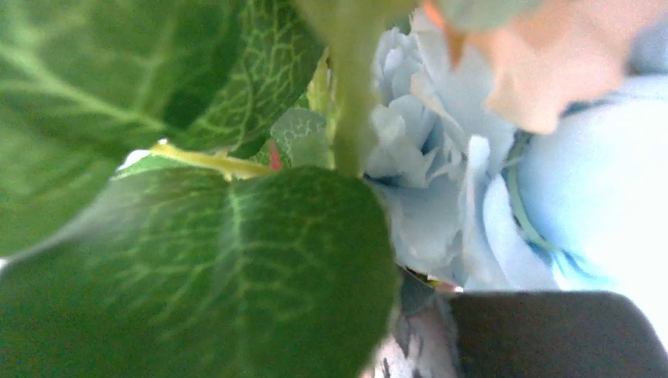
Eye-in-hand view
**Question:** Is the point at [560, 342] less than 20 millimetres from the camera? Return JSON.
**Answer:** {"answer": false}

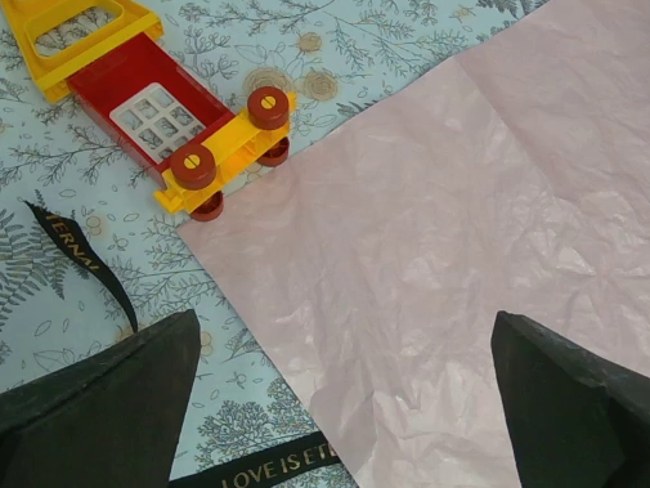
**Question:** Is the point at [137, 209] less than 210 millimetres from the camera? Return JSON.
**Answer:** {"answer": false}

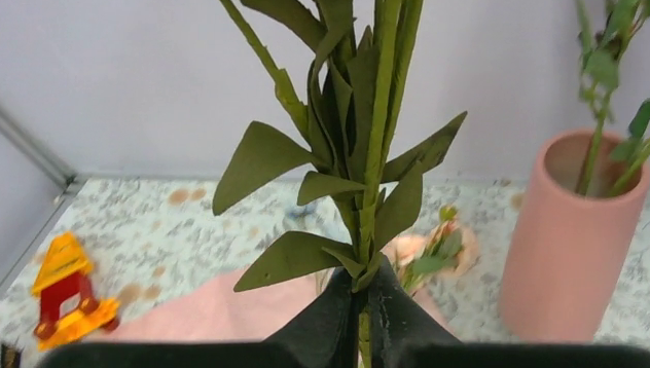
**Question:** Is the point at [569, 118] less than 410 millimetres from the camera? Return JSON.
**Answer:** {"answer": false}

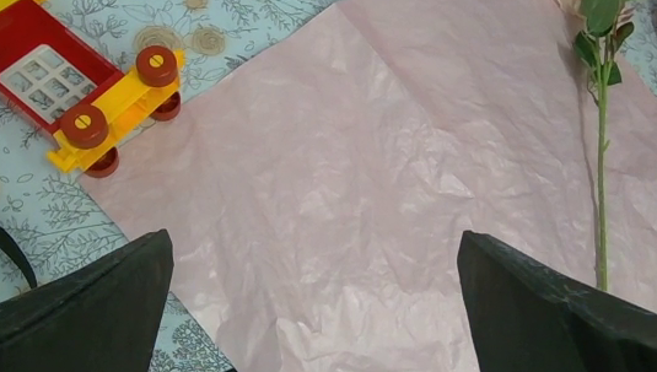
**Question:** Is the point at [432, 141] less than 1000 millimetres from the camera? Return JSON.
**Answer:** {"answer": true}

